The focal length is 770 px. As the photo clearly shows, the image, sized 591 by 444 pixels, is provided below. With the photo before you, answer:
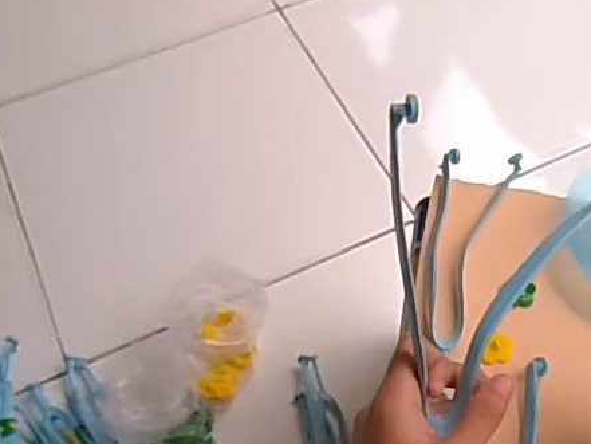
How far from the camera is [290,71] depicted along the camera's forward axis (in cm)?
101.8

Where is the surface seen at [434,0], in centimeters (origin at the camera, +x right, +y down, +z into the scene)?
(19.7, -30.7, 107.5)

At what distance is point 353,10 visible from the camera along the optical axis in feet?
3.590

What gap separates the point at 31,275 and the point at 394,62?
0.563 meters

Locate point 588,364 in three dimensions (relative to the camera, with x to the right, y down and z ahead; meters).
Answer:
(0.189, 0.092, 0.476)

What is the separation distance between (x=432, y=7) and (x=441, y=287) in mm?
664

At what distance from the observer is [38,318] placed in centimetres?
81.6

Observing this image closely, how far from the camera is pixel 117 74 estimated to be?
106.9 cm

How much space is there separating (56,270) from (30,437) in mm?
194

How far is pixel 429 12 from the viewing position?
42.45 inches

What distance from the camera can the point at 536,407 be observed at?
1.508 feet

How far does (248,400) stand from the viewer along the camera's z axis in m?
0.738

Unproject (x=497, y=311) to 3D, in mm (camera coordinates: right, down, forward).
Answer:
(101, 45, 373)

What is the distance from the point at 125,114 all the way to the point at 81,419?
0.432m

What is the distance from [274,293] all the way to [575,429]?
1.216 ft

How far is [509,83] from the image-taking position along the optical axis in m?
1.053

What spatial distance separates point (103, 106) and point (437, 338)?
67.8 centimetres

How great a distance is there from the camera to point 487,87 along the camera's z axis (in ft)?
3.500
